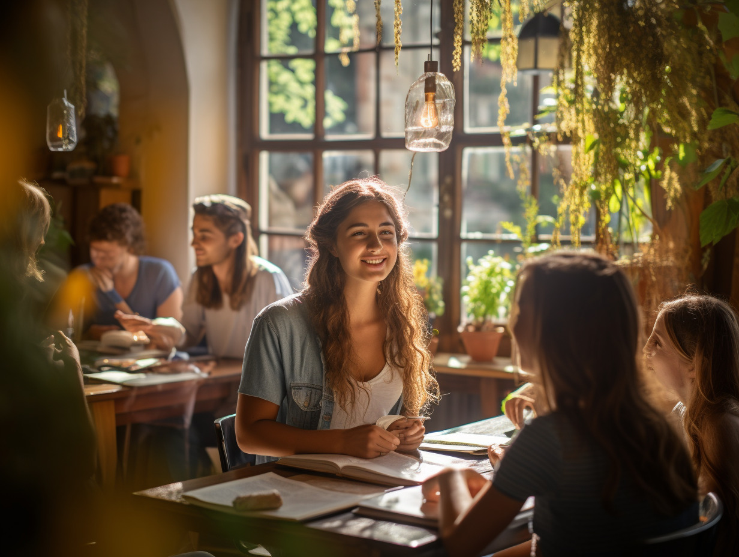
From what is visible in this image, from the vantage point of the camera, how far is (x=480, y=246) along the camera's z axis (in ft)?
12.8

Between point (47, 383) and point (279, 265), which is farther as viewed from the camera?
point (279, 265)

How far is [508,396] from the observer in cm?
201

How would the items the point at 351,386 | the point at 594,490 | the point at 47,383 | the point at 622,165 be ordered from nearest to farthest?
the point at 47,383 < the point at 594,490 < the point at 351,386 < the point at 622,165

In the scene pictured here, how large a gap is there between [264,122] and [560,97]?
2.34m

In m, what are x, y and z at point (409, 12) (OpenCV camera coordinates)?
(0.21, -1.42, 3.93)

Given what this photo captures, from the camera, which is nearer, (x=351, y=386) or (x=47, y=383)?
(x=47, y=383)

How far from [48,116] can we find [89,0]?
0.31m

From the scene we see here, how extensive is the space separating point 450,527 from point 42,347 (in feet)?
2.99

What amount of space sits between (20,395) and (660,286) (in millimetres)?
2583

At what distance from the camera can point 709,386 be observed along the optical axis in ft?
5.52

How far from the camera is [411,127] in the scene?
2.16 metres

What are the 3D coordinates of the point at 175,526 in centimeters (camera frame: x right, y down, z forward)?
(-38, 49, 145)

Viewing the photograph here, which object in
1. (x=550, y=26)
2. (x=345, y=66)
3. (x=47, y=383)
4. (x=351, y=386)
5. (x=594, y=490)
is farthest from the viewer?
(x=345, y=66)

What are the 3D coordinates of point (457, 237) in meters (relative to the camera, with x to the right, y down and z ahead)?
(0.47, -0.22, 3.92)

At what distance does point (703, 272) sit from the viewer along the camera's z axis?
263 centimetres

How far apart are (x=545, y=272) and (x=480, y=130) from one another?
2738 mm

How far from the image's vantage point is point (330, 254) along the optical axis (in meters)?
2.14

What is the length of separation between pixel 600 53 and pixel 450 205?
5.84ft

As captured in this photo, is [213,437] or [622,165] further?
[213,437]

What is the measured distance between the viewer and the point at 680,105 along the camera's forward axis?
7.60 feet

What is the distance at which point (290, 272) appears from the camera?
430 cm

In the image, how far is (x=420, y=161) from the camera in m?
4.03
